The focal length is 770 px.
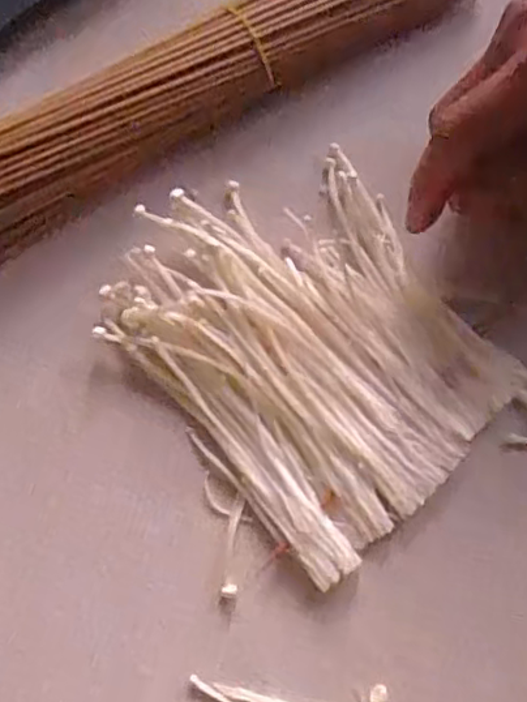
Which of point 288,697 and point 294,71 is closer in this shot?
point 288,697

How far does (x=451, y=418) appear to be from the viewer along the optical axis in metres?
0.290

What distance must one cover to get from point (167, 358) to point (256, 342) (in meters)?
0.034

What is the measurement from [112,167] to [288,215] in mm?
73

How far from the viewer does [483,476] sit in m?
0.294

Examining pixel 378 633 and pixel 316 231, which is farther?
pixel 316 231

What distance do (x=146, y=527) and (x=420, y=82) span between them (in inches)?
8.65

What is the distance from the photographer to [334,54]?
0.320 m

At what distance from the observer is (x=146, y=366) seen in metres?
0.299

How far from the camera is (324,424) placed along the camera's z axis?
0.287m

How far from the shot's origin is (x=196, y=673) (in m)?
0.279

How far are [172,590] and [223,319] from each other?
0.322 feet

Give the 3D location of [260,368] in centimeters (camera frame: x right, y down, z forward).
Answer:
(-0.1, 0.6, 29.1)

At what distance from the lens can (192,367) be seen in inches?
11.63

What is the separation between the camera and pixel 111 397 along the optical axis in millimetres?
303

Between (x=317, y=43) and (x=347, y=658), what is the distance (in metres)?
0.238

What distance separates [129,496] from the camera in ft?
0.974

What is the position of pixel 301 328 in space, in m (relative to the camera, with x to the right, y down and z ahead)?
(0.015, -0.009, 0.295)

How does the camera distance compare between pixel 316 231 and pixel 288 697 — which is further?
pixel 316 231

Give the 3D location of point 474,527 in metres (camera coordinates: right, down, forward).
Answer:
(0.078, 0.064, 0.291)

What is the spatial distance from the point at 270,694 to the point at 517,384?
140 mm
